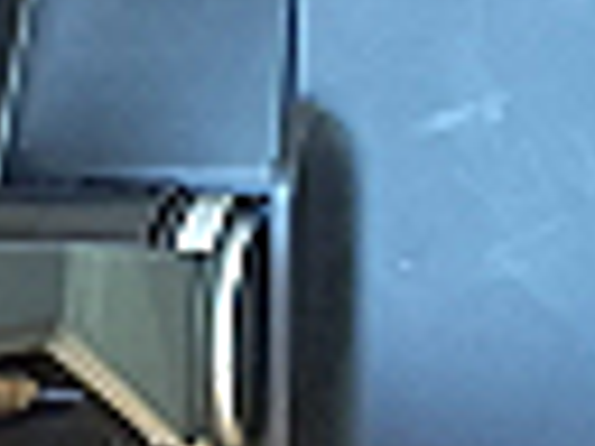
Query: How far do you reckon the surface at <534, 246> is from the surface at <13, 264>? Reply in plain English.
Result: Between the surface at <534, 246> and the surface at <13, 264>, the distance is 9.7 in.
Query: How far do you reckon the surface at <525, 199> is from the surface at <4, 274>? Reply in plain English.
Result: Between the surface at <525, 199> and the surface at <4, 274>, the distance is 10.0 in.
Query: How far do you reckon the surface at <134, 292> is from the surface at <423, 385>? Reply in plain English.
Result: Between the surface at <134, 292> and the surface at <423, 385>, the distance is 6.2 in.
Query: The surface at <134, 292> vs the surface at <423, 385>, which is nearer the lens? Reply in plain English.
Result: Of the surface at <423, 385> and the surface at <134, 292>, the one nearer the lens is the surface at <134, 292>.
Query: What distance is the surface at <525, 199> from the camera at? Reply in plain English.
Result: The surface at <525, 199> appears at a camera distance of 15.8 in.
